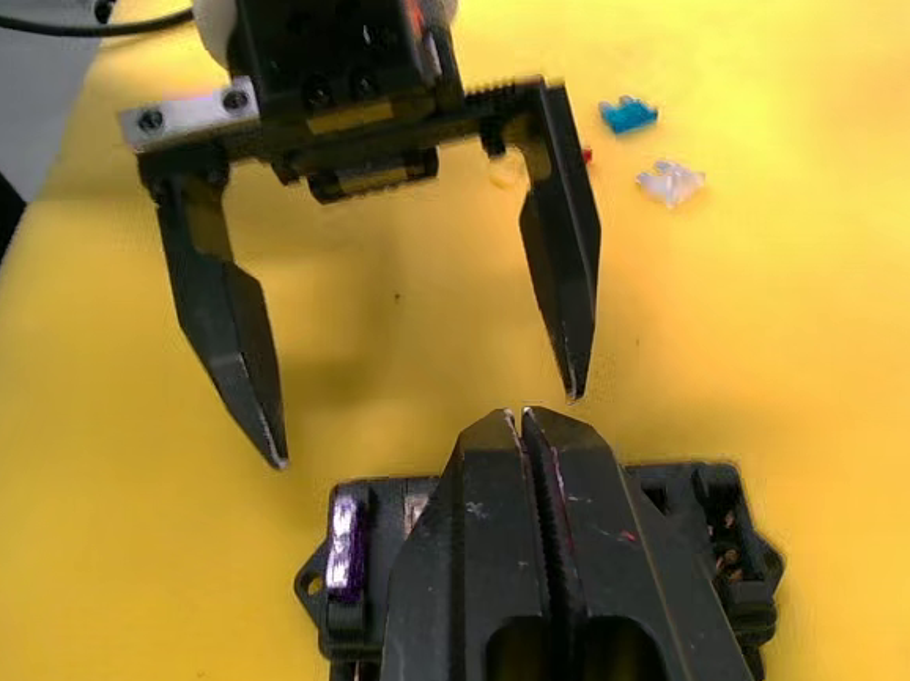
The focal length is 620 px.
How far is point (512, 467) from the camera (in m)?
0.072
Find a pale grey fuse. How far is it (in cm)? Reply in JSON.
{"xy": [669, 183], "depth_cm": 22.0}
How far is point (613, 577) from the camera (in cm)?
6.0
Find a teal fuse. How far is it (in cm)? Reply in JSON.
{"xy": [628, 112], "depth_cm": 24.0}
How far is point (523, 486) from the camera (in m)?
0.070
